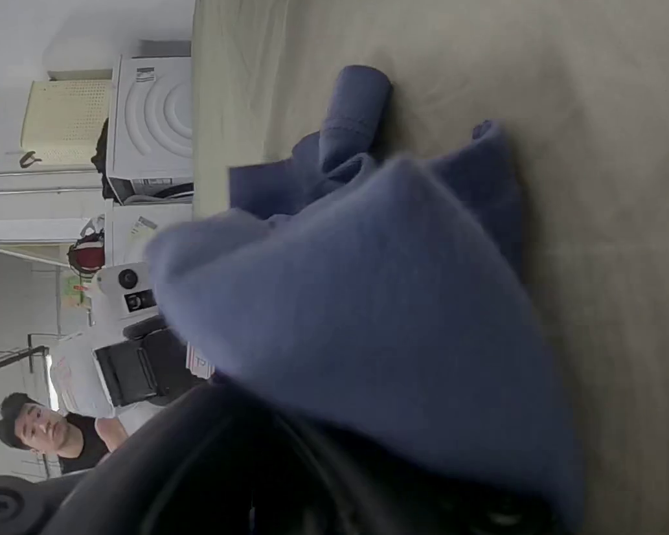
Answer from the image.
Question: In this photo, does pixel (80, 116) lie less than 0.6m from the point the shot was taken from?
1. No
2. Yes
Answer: 1

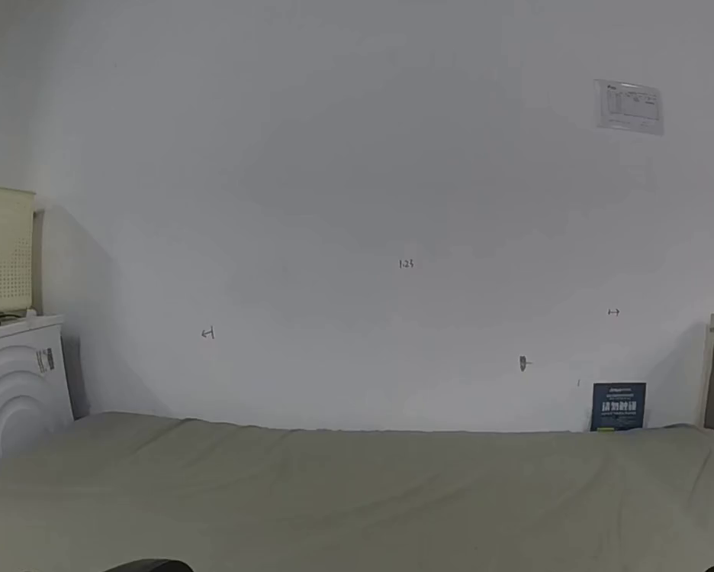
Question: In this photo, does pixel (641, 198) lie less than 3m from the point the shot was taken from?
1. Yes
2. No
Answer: 1

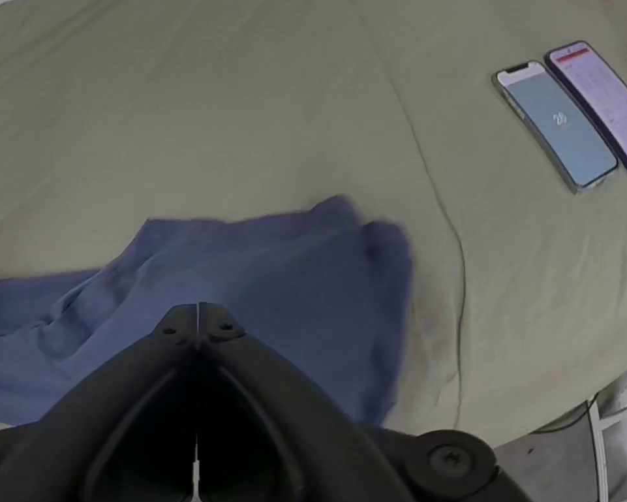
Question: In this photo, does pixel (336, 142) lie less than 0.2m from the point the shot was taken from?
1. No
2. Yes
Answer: 1

